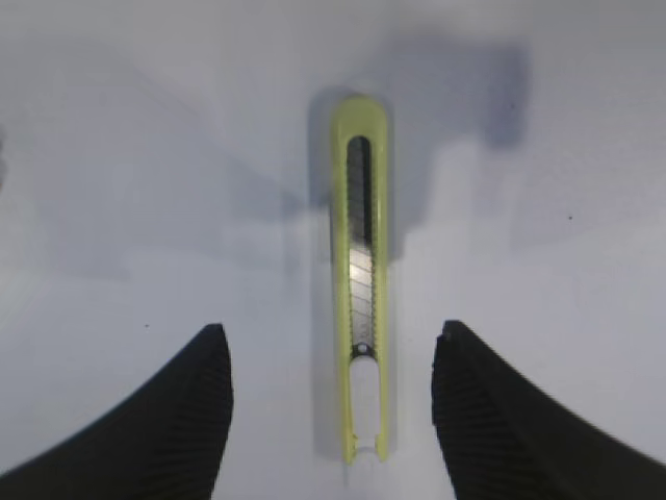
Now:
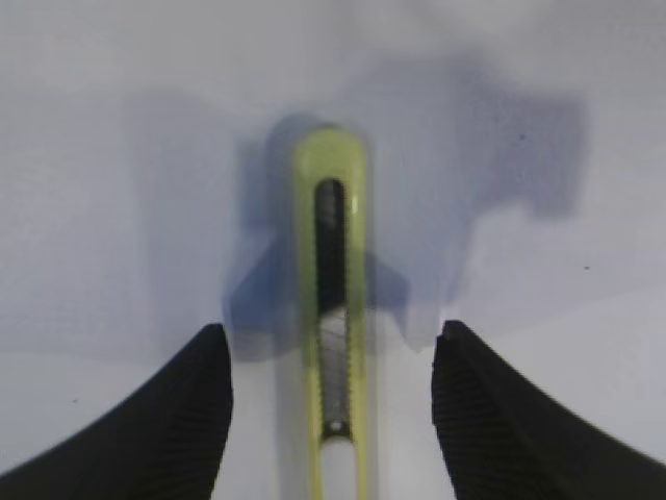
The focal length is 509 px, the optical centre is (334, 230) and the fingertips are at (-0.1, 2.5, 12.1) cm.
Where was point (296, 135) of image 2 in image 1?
[331, 104]
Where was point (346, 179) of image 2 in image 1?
[371, 137]
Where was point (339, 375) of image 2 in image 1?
[365, 304]
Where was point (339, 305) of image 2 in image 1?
[366, 244]
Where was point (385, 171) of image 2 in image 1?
[403, 132]
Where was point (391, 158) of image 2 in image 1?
[409, 122]
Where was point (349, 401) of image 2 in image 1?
[373, 326]
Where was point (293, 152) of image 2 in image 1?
[330, 116]
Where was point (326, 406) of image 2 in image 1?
[354, 330]
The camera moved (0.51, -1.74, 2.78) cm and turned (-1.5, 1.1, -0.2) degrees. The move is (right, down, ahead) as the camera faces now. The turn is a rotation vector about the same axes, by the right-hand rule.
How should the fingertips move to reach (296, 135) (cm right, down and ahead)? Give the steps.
In image 1: (331, 104)
Lens distortion: small
Corrected for the turn = (331, 104) rotated by (1.5, -1.1, 0.2) degrees = (322, 90)
Parallax in y = 90 - 135 = -45 px
Pixels from centre = 90 - 230 = -140 px
Depth = (focal length × move down - pixels from centre × move ahead) / parallax = (509 × (-1.74) - (-140) × 2.78) / (-45) = (-885.66 - (-389.2)) / (-45) = -496.46 / (-45) = 11.0 cm
Right of the camera = (x - centre x) × depth / focal length = (296 - 334) × 11.0 / 509 = -0.8 cm
Down from the camera = (y - centre y) × depth / focal length = (135 - 230) × 11.0 / 509 = -2.1 cm
From the fingertips = (right, down, depth) - fingertips = (-0.8, -2.1, 11.0) - (-0.1, 2.5, 12.1) = (-0.7, -4.6, -1.1) cm
Between the fingers? no
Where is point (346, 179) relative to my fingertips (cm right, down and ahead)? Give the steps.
In image 1: (371, 137)
Lens distortion: small
Corrected for the turn = (371, 137) rotated by (1.5, -1.1, 0.2) degrees = (362, 123)
Parallax in y = 123 - 179 = -56 px
Pixels from centre = 123 - 230 = -107 px
Depth = (focal length × move down - pixels from centre × move ahead) / parallax = (509 × (-1.74) - (-107) × 2.78) / (-56) = (-885.66 - (-297.46)) / (-56) = -588.2 / (-56) = 10.5 cm
Right of the camera = (x - centre x) × depth / focal length = (346 - 334) × 10.5 / 509 = 0.2 cm
Down from the camera = (y - centre y) × depth / focal length = (179 - 230) × 10.5 / 509 = -1.1 cm
From the fingertips = (right, down, depth) - fingertips = (0.2, -1.1, 10.5) - (-0.1, 2.5, 12.1) = (0.3, -3.6, -1.6) cm
Between the fingers? no
